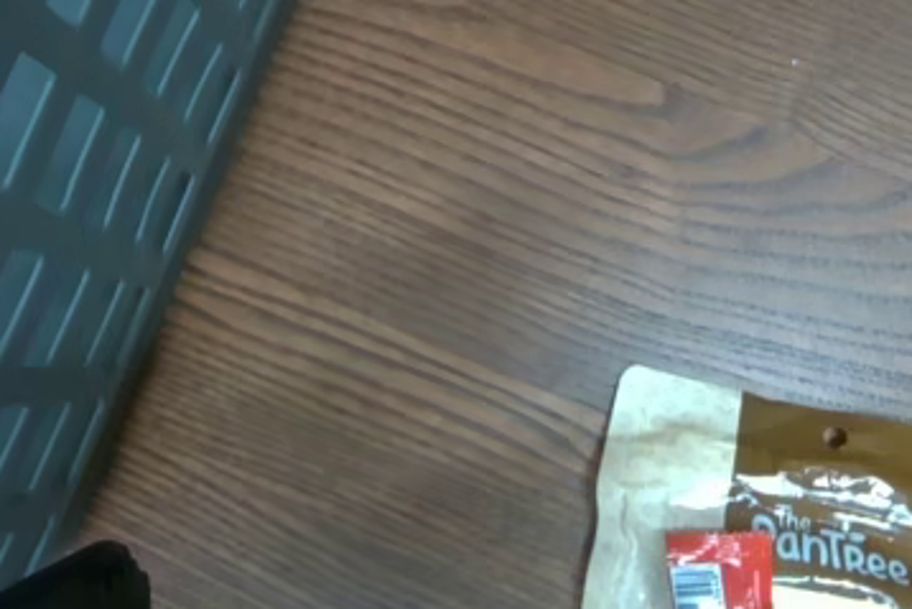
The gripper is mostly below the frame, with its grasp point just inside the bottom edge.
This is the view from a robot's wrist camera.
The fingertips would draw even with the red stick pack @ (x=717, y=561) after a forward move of 12.7 centimeters.
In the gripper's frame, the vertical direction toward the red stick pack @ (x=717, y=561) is down.
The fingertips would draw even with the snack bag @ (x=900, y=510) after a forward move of 14.7 centimeters.
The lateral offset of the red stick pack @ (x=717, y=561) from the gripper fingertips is 4.6 centimeters right.
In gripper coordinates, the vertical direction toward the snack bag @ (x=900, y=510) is down.
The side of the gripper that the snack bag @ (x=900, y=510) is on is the right.
